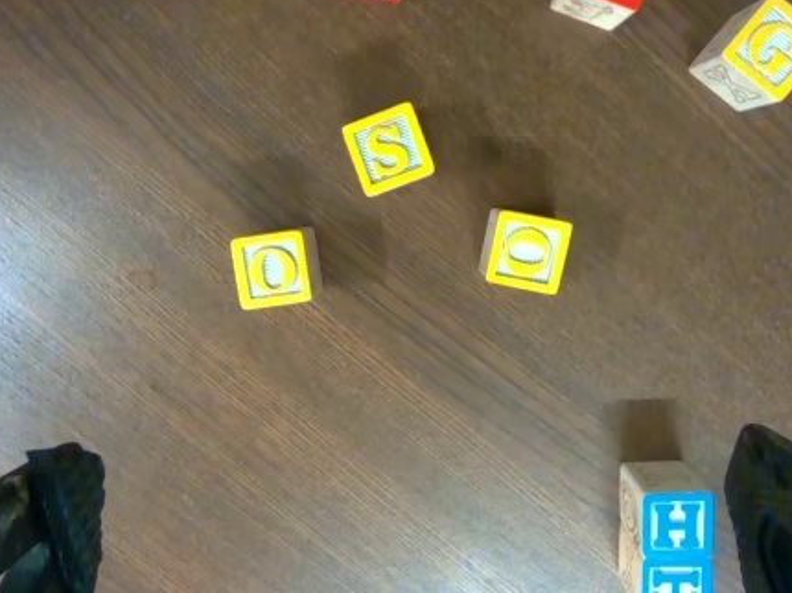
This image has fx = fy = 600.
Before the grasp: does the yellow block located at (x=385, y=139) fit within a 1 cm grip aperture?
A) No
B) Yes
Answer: A
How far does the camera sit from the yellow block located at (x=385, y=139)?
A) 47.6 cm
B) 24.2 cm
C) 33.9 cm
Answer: B
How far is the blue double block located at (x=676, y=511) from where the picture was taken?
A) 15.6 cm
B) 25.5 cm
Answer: B
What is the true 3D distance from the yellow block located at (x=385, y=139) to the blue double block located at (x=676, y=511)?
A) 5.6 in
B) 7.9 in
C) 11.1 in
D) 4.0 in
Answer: B
